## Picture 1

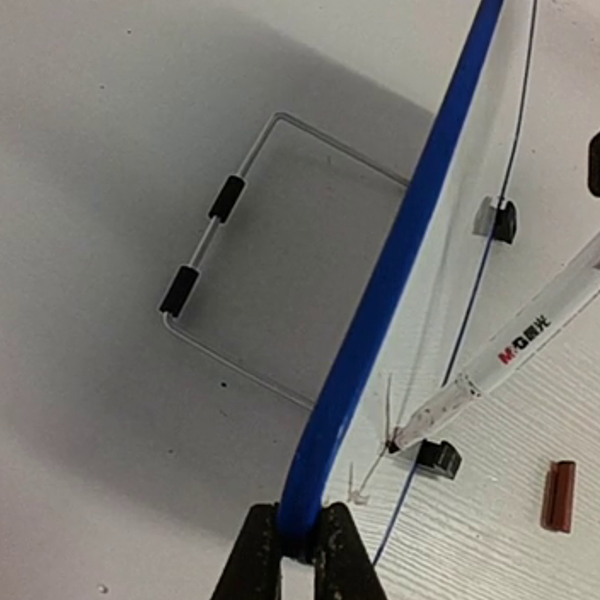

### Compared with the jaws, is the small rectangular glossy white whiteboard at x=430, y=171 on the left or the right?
right

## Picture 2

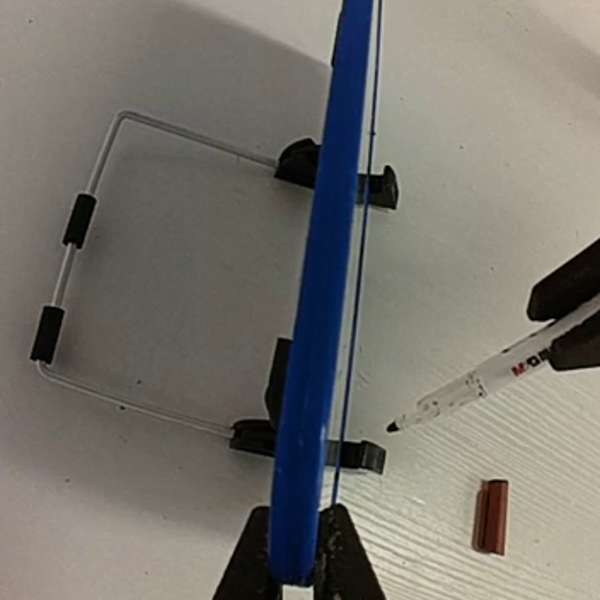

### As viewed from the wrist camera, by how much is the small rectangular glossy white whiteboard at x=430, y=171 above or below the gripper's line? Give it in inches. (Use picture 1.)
1.9 inches up

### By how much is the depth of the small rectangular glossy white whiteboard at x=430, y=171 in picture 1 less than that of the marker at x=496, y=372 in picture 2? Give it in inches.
1.4 inches

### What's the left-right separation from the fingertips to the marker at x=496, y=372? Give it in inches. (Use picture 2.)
2.0 inches right

